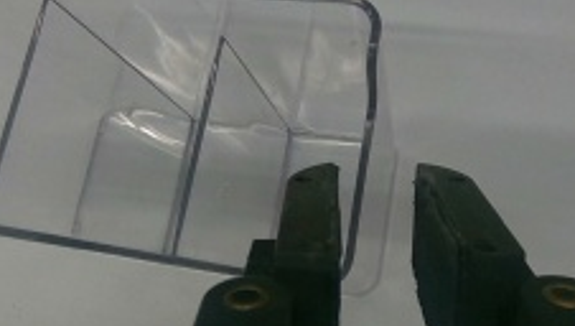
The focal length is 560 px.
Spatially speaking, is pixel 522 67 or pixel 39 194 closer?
pixel 522 67

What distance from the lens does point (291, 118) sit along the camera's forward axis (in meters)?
0.23

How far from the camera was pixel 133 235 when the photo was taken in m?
0.23

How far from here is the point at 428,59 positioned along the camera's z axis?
0.22m

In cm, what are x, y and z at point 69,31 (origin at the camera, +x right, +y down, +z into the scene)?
(-10.2, -6.1, 26.9)

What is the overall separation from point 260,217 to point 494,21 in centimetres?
12.4

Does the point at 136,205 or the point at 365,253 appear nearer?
the point at 365,253

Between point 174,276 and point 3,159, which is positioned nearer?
point 174,276

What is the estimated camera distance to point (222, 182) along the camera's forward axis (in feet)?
0.75

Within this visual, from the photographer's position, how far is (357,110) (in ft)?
0.73

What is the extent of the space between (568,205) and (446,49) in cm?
7.7

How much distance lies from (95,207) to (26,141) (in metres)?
0.05

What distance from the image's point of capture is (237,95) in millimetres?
238

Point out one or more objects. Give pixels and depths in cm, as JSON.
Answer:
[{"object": "organizer", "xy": [105, 115], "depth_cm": 25.1}]

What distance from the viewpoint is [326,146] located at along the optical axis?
22.3 cm

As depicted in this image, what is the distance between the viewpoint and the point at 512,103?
8.27 inches

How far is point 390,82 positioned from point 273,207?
0.07 metres

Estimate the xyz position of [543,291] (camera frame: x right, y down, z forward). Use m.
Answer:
(0.034, 0.017, 0.070)
